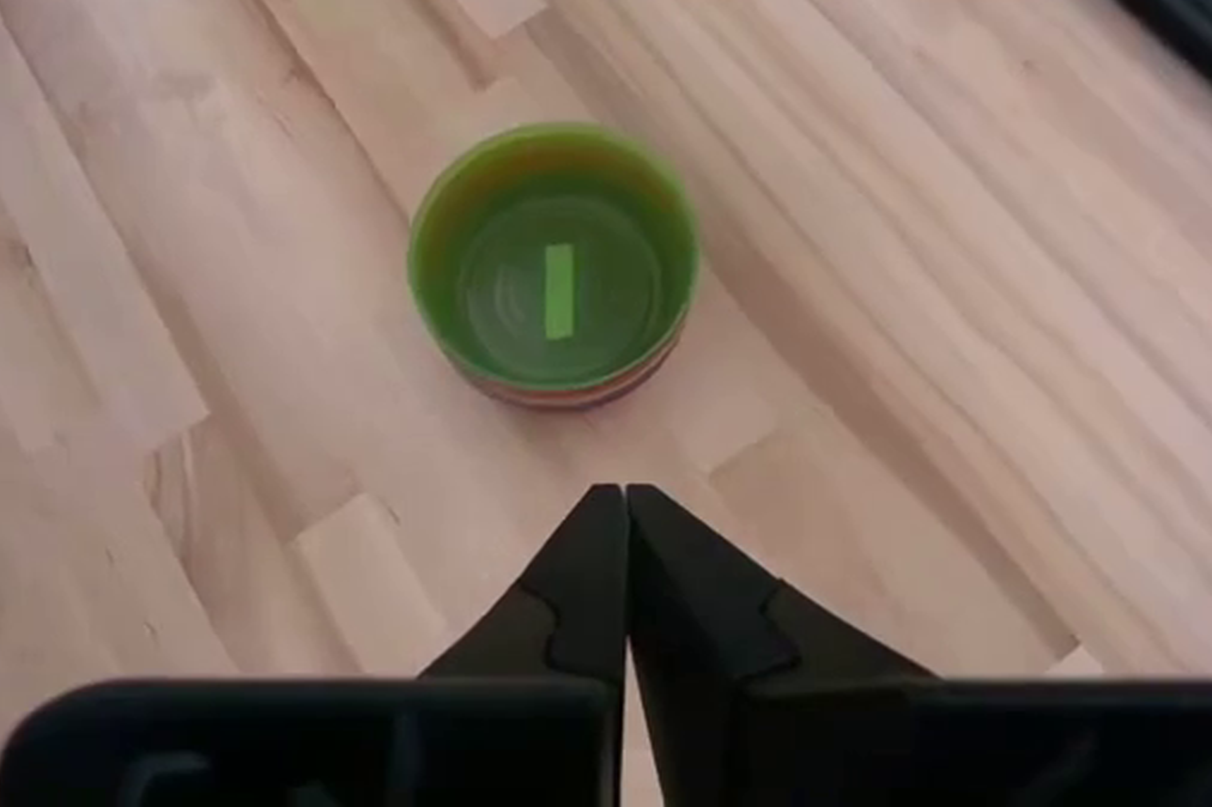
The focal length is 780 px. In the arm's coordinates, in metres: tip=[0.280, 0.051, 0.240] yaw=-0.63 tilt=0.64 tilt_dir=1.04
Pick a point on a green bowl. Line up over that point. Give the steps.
Green bowl: at (554, 269)
Spot straight below the gripper: (628, 574)
Gap right in the picture ≈ -0.030 m
Gap up in the picture ≈ 0.135 m
Picture right, in the arm's axes = (cos(yaw), sin(yaw)) = (cos(-0.63), sin(-0.63)) = (0.808, -0.589)
Picture up, in the arm's axes = (-sin(yaw), cos(yaw)) = (0.589, 0.808)
Move = gap right × picture right + gap up × picture up = -0.030 × (0.808, -0.589) + 0.135 × (0.589, 0.808) = (0.055, 0.127) m
New position = tip + move = (0.280, 0.051) + (0.055, 0.127) = (0.335, 0.178) m
Distance to move = √(0.055² + 0.127²) = 0.138 m
Lined up before moving (within 0.02 m)? 0.138 ≥ 0.02, so no
